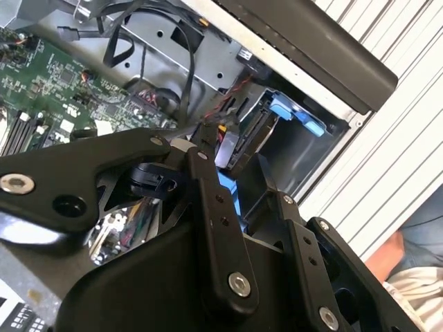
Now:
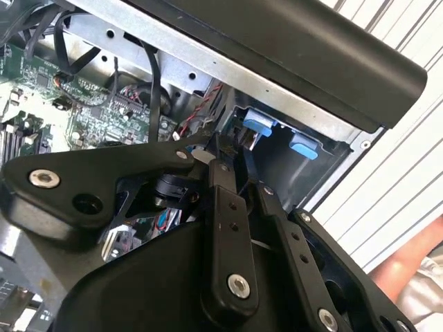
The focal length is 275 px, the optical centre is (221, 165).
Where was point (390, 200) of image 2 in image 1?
[356, 215]
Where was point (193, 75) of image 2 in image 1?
[220, 74]
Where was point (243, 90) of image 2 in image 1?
[281, 73]
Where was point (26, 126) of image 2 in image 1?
[39, 116]
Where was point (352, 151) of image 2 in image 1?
[350, 128]
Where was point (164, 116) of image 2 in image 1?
[173, 120]
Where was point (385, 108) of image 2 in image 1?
[373, 95]
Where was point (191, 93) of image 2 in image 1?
[216, 89]
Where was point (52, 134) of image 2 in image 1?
[62, 128]
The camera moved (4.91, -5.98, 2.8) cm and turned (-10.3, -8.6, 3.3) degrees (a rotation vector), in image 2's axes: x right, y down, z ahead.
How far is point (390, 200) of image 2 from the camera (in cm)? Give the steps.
In image 1: (356, 215)
Lens distortion: small
With the camera's turn undone = (356, 215) rotated by (10.3, 8.6, -3.3) degrees = (411, 158)
Shift in y = 158 − 200 = -42 px
Pixels from centre = 158 − 165 = -7 px
Depth = (focal length × move down − pixels from centre × move ahead) / shift = (275 × (-5.98) − (-7) × 2.8) / (-42) = (-1644.5 − (-19.6)) / (-42) = -1624.9 / (-42) = 38.7 cm
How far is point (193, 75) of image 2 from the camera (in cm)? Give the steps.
In image 1: (220, 74)
Lens distortion: small
With the camera's turn undone = (220, 74) rotated by (10.3, 8.6, -3.3) degrees = (256, 13)
Shift in x = 256 − 193 = 63 px
Pixels from centre = 256 − 221 = 35 px
Depth = (focal length × move right − pixels from centre × move ahead) / shift = (275 × 4.91 − 35 × 2.8) / 63 = (1350.25 − 98) / 63 = 1252.25 / 63 = 19.9 cm
